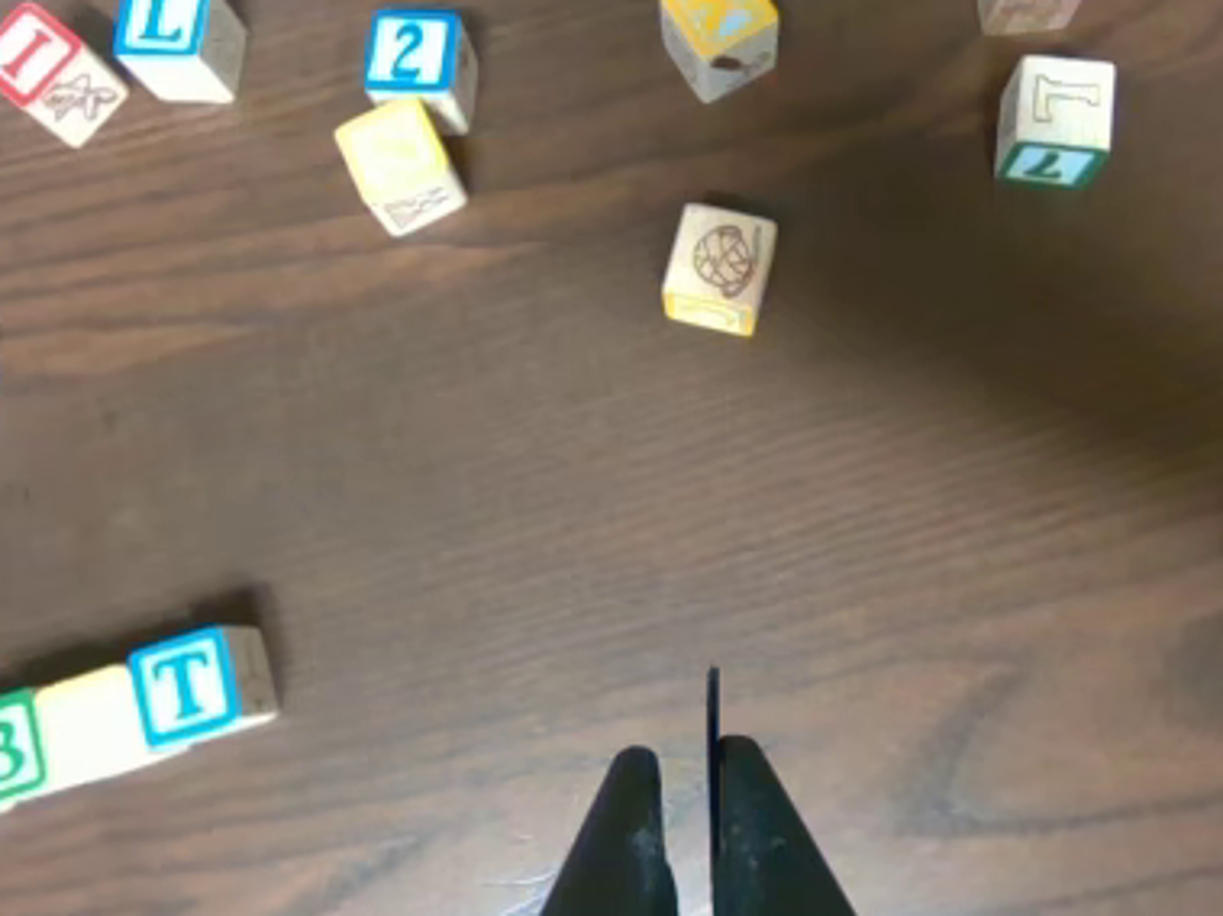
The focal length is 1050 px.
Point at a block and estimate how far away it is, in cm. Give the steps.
Location: (721, 24)
Edge pixels: (673, 53), (769, 0)
Apparent size = sqrt((769 - 673)^2 + (53 - 0)^2) = 110 px
Physical size ≈ 3.6 cm
Distance = focal length * physical size / apparent size = 1050 * 3.6 / 110 = 34.4 cm
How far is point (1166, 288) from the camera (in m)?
0.353
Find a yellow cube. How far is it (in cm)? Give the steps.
Location: (392, 143)
Edge pixels: (374, 109), (427, 224)
Apparent size = sqrt((427 - 374)^2 + (224 - 109)^2) = 127 px
Physical size ≈ 4.0 cm
Distance = focal length * physical size / apparent size = 1050 * 4.0 / 127 = 33.1 cm
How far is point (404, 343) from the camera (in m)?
0.361
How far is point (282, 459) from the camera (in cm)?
35.6
